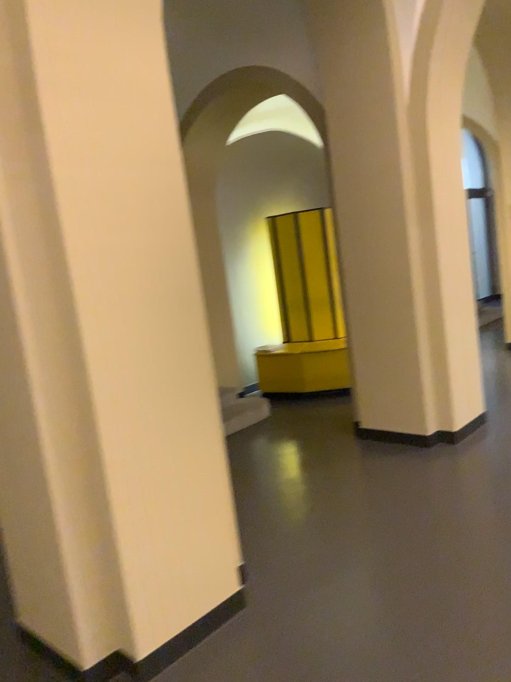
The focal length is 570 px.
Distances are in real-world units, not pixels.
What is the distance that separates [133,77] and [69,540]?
65.8 inches

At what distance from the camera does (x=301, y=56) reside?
438 centimetres

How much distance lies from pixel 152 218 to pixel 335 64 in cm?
253

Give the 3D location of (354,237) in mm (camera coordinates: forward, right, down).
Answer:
(4094, 719, -694)

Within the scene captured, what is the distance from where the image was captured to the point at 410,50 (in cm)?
364

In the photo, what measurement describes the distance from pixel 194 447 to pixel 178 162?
3.63 ft

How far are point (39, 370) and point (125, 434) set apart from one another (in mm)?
365

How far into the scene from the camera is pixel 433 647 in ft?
6.64

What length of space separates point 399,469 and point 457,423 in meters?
0.67

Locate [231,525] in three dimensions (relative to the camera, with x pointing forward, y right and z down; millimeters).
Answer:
(2361, -95, 795)

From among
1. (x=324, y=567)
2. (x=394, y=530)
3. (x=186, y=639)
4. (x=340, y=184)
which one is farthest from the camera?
(x=340, y=184)

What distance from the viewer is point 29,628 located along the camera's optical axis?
8.22ft

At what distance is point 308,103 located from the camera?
14.4ft

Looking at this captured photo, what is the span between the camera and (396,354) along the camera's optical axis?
4.03m

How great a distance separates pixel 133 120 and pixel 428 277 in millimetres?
2477

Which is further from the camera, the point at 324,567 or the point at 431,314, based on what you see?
the point at 431,314

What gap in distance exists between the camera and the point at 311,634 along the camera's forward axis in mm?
2180

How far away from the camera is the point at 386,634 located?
2.12 m

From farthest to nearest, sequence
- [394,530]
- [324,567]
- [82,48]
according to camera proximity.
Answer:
[394,530], [324,567], [82,48]

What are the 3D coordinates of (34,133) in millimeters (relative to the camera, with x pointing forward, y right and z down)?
(1896, -734, -668)

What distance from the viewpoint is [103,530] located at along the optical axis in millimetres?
2086

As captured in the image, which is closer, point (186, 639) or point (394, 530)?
point (186, 639)

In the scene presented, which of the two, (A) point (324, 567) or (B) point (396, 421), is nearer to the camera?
(A) point (324, 567)
